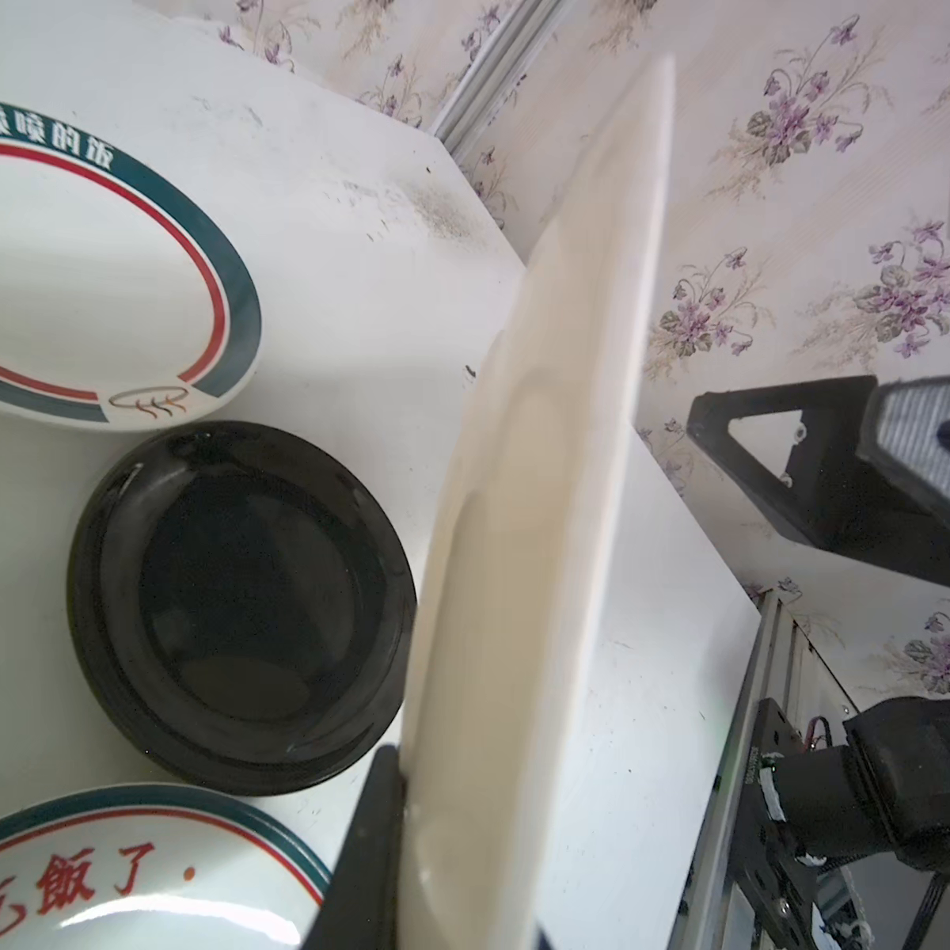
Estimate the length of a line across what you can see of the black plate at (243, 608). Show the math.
Physical size ≈ 14.3 cm
Edge pixels: (212, 788), (265, 426)
Apparent size = √((265 - 212)² + (788 - 426)²) = 366 px
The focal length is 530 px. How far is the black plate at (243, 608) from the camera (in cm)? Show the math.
Depth = focal length × physical size / apparent size = 530 × 14.3 / 366 = 20.7 cm
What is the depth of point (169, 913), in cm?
16.2
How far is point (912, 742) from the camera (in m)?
0.342
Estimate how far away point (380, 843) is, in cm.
7.0
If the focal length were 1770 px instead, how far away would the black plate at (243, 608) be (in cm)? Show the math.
Depth = focal length × physical size / apparent size = 1770 × 14.3 / 366 = 69.2 cm
